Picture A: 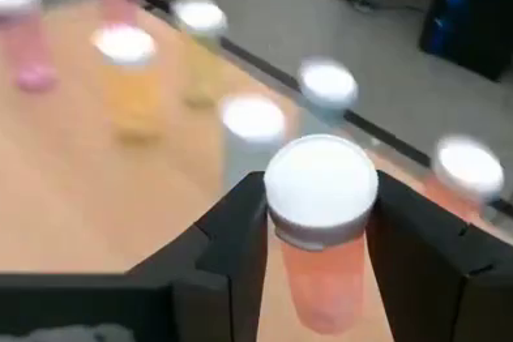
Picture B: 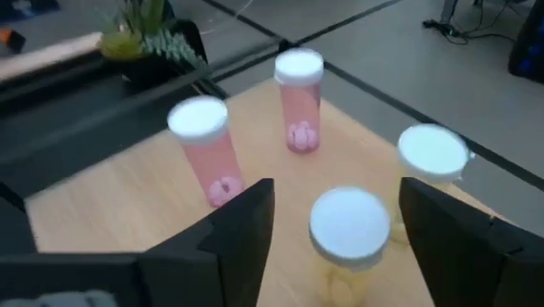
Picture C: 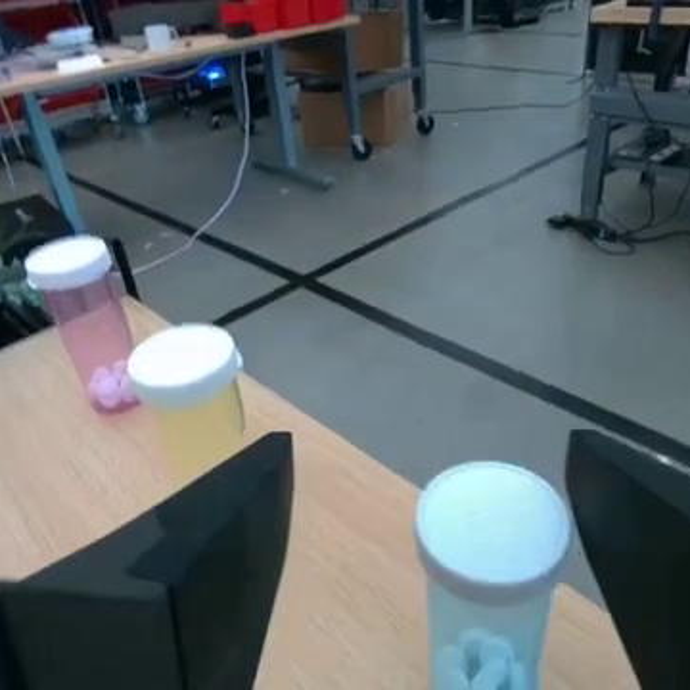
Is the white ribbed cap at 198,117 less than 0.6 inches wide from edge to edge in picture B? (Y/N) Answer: N
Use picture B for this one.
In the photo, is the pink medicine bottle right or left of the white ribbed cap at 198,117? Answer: right
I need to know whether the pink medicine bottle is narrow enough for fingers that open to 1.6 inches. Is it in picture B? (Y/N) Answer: Y
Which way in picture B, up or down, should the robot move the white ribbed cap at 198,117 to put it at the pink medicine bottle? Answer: up
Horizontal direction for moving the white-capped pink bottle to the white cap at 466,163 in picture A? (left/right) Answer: right
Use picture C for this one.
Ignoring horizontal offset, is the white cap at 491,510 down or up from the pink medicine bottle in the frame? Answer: down
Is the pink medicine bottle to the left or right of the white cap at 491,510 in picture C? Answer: left
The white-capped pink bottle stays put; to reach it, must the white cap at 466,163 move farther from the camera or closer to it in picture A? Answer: closer
